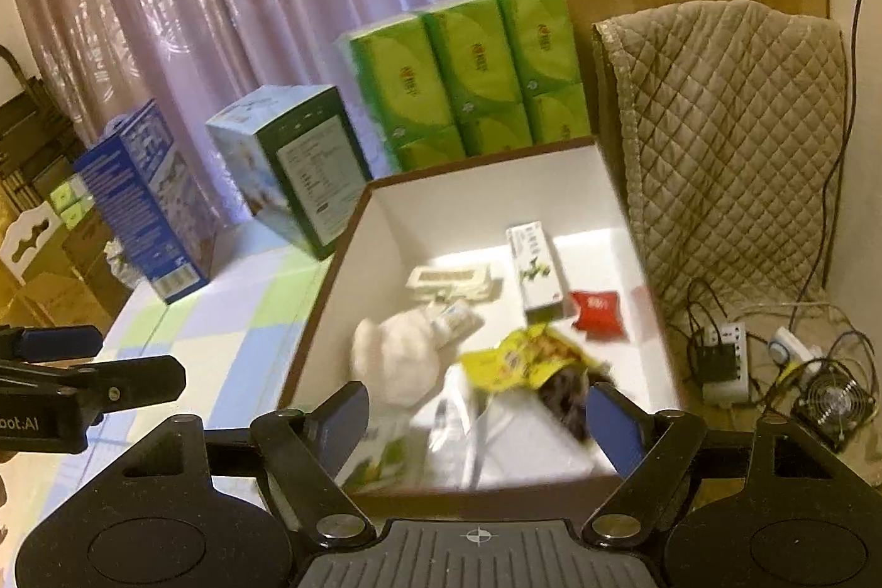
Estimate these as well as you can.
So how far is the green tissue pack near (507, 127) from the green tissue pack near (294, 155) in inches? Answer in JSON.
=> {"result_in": 10.2}
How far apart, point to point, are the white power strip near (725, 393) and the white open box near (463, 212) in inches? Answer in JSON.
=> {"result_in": 18.9}
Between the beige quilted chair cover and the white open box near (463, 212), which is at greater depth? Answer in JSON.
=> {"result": "beige quilted chair cover"}
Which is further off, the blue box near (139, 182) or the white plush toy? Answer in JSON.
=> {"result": "blue box"}
